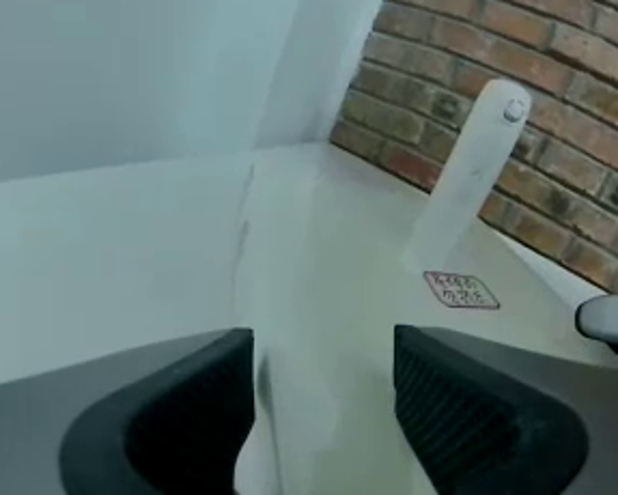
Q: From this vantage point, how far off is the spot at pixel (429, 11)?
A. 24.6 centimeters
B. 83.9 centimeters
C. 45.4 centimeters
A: C
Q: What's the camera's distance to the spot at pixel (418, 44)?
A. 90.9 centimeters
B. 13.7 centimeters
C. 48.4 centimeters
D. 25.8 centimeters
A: C
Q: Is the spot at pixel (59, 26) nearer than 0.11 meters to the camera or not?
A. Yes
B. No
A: B
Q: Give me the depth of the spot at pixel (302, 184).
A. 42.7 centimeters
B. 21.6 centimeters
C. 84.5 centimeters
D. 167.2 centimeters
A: A
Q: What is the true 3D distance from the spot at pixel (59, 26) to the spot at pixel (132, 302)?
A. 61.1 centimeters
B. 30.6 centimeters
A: B
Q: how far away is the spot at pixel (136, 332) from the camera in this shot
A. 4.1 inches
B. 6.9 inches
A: B
